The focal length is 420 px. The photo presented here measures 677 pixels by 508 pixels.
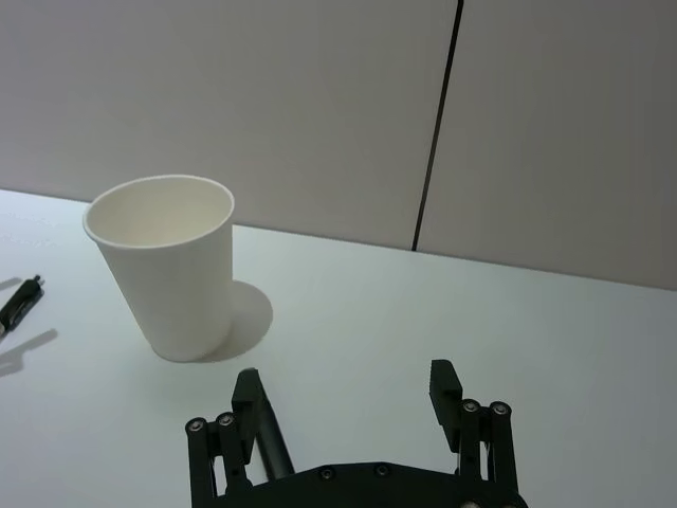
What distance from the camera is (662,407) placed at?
0.29 metres

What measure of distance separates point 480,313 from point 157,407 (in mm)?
263

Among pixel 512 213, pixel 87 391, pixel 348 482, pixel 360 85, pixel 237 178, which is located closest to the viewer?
pixel 348 482

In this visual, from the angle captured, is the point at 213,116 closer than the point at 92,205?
No

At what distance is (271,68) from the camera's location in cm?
33.7

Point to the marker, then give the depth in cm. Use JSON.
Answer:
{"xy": [270, 445], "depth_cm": 25.0}

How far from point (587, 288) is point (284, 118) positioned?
1.031ft

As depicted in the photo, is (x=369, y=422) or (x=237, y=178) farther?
(x=237, y=178)

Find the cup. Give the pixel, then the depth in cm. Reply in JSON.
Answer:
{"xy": [163, 265], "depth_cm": 24.1}

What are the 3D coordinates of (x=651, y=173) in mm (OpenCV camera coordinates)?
(247, -64, 323)

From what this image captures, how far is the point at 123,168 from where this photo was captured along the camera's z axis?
17.22 inches

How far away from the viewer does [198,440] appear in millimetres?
137

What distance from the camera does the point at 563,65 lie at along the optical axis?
291mm

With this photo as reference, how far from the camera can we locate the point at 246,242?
0.43 metres

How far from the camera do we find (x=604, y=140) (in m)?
0.32

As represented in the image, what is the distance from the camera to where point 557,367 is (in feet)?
1.03

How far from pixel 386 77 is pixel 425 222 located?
14.0 centimetres

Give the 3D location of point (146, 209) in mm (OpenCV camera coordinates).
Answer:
(-132, -32, 290)

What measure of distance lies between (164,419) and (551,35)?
369 mm
